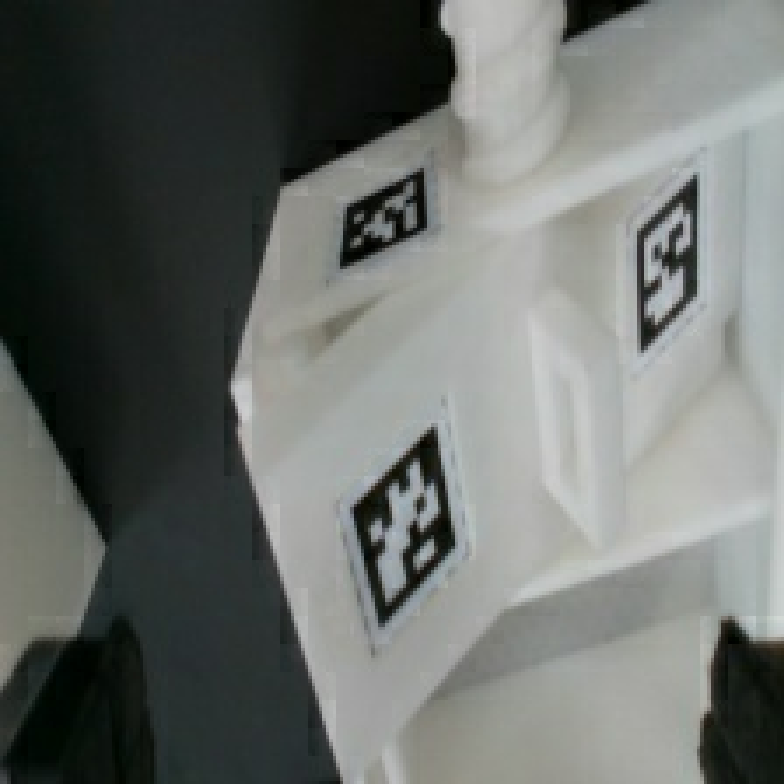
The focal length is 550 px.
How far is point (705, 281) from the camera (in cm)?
14.3
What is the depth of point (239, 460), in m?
0.185
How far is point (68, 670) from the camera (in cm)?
6.9
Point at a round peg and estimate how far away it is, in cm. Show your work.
Position in the image: (509, 78)
Endpoints: (452, 95), (564, 90)
Apparent size = √((564 - 452)² + (95 - 90)²) = 112 px
Physical size ≈ 2.3 cm
Distance = focal length × physical size / apparent size = 550 × 2.3 / 112 = 11.3 cm
